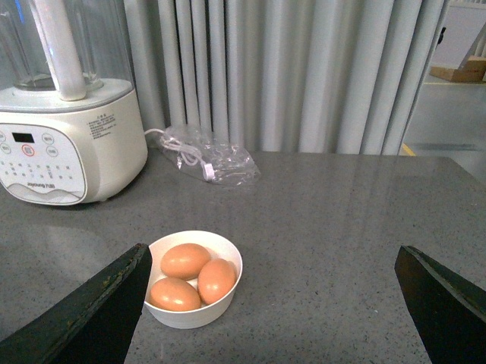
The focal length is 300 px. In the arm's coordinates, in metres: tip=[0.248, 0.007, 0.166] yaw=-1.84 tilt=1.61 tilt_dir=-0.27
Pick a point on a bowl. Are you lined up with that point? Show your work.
Bowl: pixel (195, 278)
Going straight down, the gripper lands: below the image
Offset right in the image ≈ -0.070 m
Offset up in the image ≈ 0.185 m
Image right, in the arm's axes = (cos(yaw), sin(yaw)) = (cos(-1.84), sin(-1.84)) = (-0.266, -0.964)
Image up, in the arm's axes = (-sin(yaw), cos(yaw)) = (0.964, -0.266)
Move = offset right * image right + offset up * image up = -0.070 * (-0.266, -0.964) + 0.185 * (0.964, -0.266) = (0.197, 0.018) m
Target = tip + move = (0.248, 0.007) + (0.197, 0.018) = (0.445, 0.025) m
Length of the move = sqrt(0.197^2 + 0.018^2) = 0.198 m
Lined up (within 0.02 m)? 0.198 >= 0.02, so no
